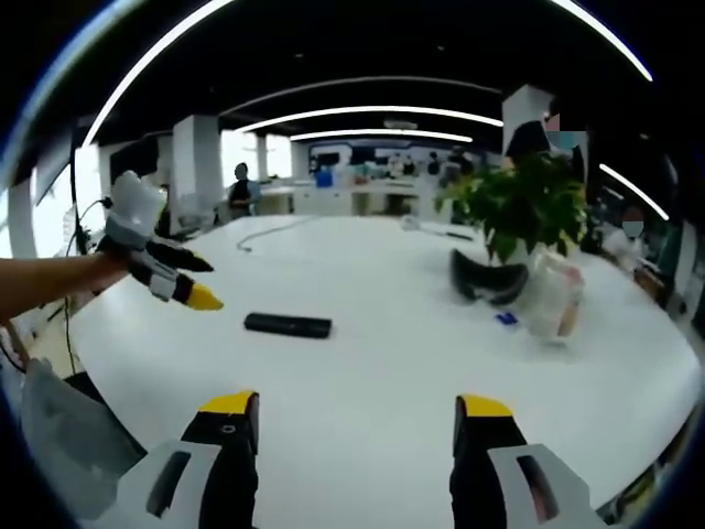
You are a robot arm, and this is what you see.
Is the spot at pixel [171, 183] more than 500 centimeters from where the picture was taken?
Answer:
No
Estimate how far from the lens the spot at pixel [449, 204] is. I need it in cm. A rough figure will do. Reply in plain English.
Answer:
The distance from the camera to the spot at pixel [449, 204] is 233 centimeters.
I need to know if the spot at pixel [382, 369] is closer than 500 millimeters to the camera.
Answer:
Yes
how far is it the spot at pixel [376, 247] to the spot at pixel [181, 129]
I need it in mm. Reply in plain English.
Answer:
Straight-line distance, the spot at pixel [376, 247] to the spot at pixel [181, 129]: 4076 millimeters.
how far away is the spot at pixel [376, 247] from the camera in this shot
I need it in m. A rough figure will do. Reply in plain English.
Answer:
From the viewpoint of this photo, the spot at pixel [376, 247] is 0.72 meters away.
